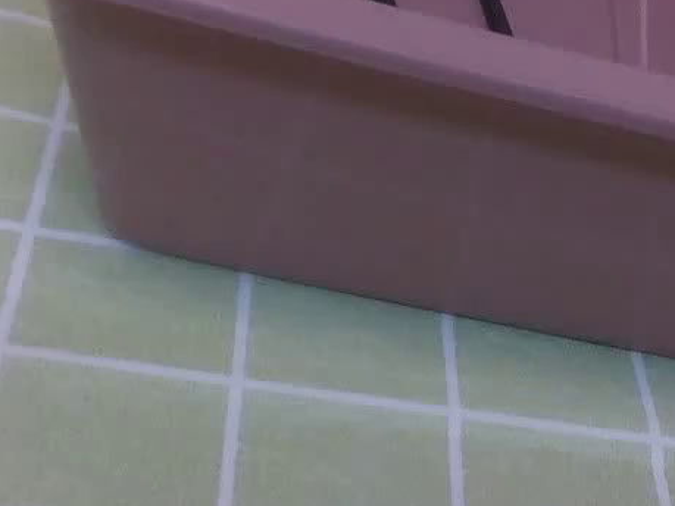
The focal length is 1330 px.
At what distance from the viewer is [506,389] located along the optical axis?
0.990ft

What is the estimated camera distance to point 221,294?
305 mm

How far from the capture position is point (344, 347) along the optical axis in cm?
30.1

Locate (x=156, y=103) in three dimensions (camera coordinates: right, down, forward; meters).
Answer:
(-0.034, -0.028, 0.264)

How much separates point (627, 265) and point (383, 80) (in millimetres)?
76

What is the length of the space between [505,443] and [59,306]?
3.97 inches

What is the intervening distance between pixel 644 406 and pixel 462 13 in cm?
15.8

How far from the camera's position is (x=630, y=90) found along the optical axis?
237mm

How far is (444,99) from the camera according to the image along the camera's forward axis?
0.820ft

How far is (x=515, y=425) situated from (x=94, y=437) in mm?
91

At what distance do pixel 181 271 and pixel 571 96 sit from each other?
111mm

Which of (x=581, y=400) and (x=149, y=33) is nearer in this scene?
(x=149, y=33)

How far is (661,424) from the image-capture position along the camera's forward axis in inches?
11.90

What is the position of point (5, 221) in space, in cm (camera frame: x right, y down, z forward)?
(-7.4, -0.7, 30.9)

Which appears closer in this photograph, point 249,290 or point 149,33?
point 149,33

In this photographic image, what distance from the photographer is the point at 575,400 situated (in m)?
0.30

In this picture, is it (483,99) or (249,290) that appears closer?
(483,99)

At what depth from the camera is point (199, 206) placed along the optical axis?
29.1 cm

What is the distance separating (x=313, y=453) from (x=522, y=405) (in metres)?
0.05

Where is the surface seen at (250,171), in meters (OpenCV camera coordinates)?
(-0.018, -0.017, 0.278)

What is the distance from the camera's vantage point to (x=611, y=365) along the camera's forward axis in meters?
0.31
